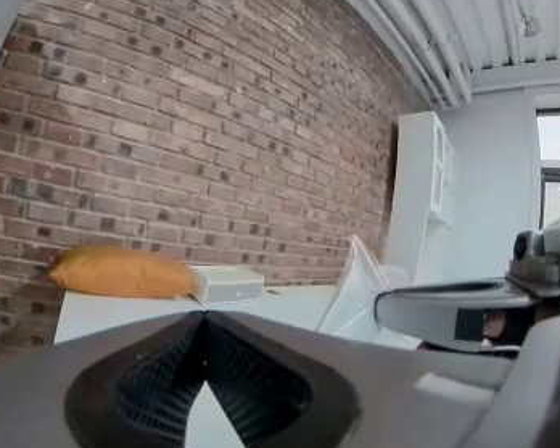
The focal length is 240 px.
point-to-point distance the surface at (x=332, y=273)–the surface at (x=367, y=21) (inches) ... 72.9
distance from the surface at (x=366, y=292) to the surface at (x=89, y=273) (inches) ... 22.3
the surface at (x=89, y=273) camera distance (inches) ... 17.7
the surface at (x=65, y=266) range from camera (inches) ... 16.1
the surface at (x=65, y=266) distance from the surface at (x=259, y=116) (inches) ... 33.8
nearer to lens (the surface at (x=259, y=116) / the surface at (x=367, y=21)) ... surface at (x=259, y=116)
